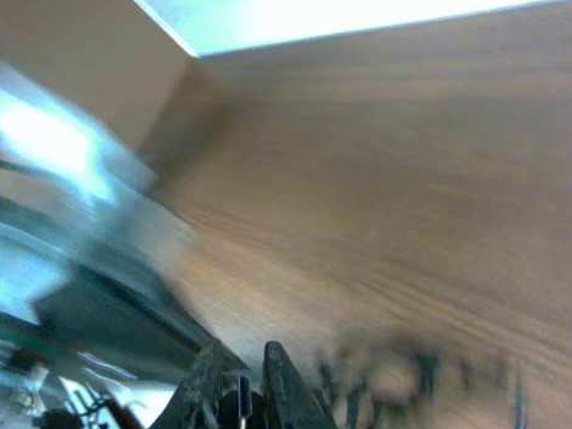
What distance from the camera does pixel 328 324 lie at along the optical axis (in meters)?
0.470

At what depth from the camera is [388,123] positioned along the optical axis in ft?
1.845

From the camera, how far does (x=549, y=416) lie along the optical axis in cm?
32.9

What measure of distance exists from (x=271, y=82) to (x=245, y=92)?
0.067 metres

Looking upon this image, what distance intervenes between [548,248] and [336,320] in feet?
0.720

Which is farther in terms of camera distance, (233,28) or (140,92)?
(140,92)

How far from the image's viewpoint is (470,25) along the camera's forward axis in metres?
0.562

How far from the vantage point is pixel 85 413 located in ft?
1.904

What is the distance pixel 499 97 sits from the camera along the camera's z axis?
19.13 inches

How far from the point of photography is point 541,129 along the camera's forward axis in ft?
1.446

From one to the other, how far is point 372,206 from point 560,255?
0.198 metres

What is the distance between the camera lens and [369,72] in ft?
2.082

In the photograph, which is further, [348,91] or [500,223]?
[348,91]

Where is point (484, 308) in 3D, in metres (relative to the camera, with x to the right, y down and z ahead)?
(0.185, 0.088, 0.390)

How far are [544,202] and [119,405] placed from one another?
2.045 ft

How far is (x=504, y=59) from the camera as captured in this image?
19.98 inches

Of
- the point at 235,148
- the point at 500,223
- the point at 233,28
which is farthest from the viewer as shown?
the point at 233,28

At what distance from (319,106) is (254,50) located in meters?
0.315

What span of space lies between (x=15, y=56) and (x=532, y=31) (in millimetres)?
908

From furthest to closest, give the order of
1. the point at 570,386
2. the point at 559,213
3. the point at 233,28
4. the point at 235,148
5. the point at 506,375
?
the point at 233,28 > the point at 235,148 > the point at 559,213 > the point at 506,375 > the point at 570,386

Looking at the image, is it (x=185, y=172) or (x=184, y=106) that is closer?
(x=185, y=172)

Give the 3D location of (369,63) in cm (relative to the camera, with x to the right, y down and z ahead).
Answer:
(13.1, -24.0, 64.6)

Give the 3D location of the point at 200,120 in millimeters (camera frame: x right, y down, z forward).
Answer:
(-193, -210, 880)
